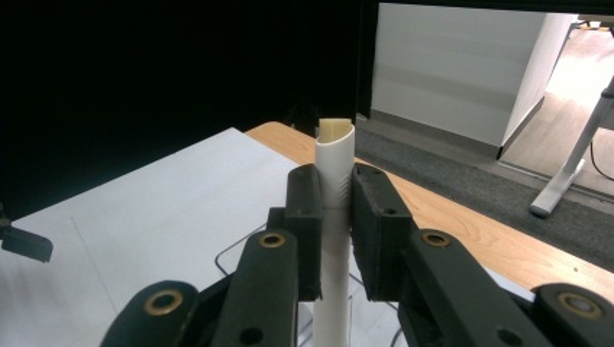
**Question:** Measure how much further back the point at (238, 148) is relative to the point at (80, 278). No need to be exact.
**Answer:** 20cm

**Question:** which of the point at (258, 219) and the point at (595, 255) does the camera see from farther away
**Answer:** The point at (595, 255)

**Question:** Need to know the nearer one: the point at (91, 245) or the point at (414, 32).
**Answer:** The point at (91, 245)

